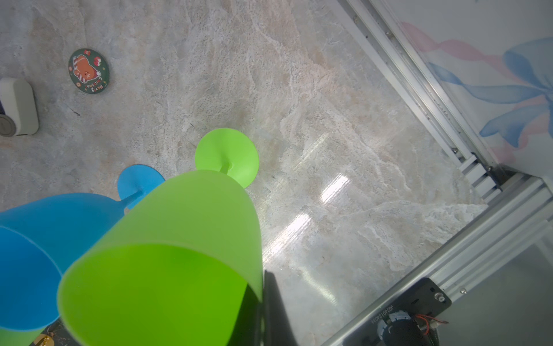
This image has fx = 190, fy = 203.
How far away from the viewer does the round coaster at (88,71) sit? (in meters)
The camera is 0.242 meters from the round coaster at (88,71).
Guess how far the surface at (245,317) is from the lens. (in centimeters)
The surface at (245,317) sits about 6.6 centimeters away.
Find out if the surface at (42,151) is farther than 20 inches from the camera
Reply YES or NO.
NO.
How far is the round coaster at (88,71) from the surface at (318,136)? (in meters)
Looks like 0.307 meters.
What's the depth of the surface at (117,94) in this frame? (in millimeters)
I'd estimate 258 millimeters.
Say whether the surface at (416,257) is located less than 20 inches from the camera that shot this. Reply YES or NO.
YES.
